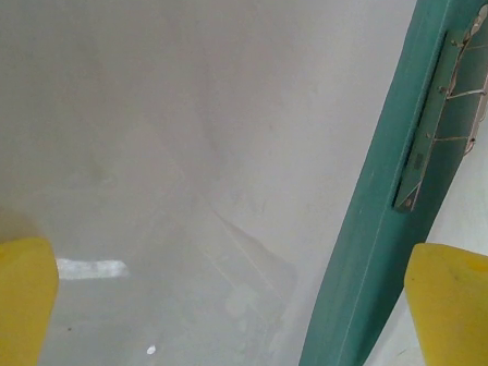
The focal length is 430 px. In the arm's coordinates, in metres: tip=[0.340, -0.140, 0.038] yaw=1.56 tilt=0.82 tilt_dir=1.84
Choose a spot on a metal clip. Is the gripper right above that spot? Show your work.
Metal clip: pixel (422, 126)
Going straight down, the gripper lands at: (155, 216)
Gap right in the picture ≈ 0.167 m
Gap up in the picture ≈ -0.010 m, ignoring height (the point only appears above the landing spot because of the viewpoint)
Picture right, in the arm's axes = (cos(yaw), sin(yaw)) = (cos(1.56), sin(1.56)) = (0.011, 1.000)
Picture up, in the arm's axes = (-sin(yaw), cos(yaw)) = (-1.000, 0.011)
Move = gap right × picture right + gap up × picture up = 0.167 × (0.011, 1.000) + (-0.010) × (-1.000, 0.011) = (0.012, 0.167) m
New position = tip + move = (0.340, -0.140) + (0.012, 0.167) = (0.352, 0.027) m
Length of the move = √(0.012² + 0.167²) = 0.167 m
Lined up (within 0.02 m)? 0.167 ≥ 0.02, so no
